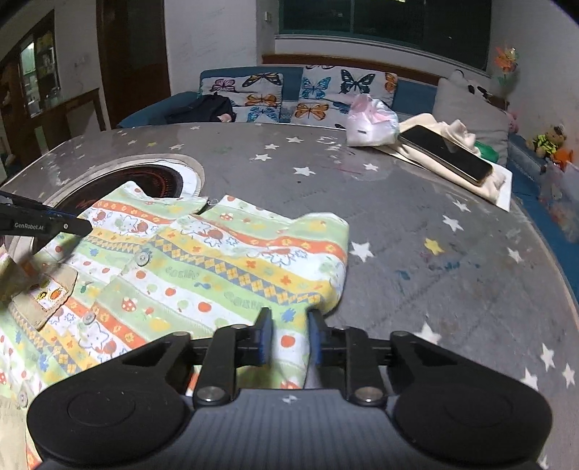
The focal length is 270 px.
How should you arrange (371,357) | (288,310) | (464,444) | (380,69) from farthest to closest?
(380,69) → (288,310) → (371,357) → (464,444)

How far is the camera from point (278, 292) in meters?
0.179

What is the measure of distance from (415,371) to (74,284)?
25.8 centimetres

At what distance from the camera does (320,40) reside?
185.5 centimetres

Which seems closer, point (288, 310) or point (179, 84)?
point (288, 310)

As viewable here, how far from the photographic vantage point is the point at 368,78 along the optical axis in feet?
4.609

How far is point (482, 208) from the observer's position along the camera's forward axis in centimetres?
29.6

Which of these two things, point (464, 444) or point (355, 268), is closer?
point (464, 444)

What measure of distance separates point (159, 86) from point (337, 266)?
2.625 metres

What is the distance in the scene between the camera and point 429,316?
6.97 inches

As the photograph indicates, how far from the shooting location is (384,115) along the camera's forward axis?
1.337 ft

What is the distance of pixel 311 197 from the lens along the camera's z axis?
296 millimetres

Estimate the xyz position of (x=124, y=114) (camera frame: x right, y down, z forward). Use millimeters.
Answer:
(-1754, -1452, 2204)

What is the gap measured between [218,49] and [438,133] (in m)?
1.967

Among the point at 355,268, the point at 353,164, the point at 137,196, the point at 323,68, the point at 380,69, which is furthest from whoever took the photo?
the point at 380,69

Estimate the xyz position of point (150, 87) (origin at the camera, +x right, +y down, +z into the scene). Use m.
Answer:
(-1.312, -1.552, 1.962)

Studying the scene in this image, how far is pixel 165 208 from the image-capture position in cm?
26.8

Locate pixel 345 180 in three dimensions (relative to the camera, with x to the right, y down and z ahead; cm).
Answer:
(7.1, -8.8, 32.7)

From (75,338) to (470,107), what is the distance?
2.034 metres

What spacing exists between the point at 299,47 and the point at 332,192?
2.402 m

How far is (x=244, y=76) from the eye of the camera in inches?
61.58

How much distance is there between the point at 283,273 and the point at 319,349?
9.9 centimetres

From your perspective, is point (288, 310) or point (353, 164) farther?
point (353, 164)
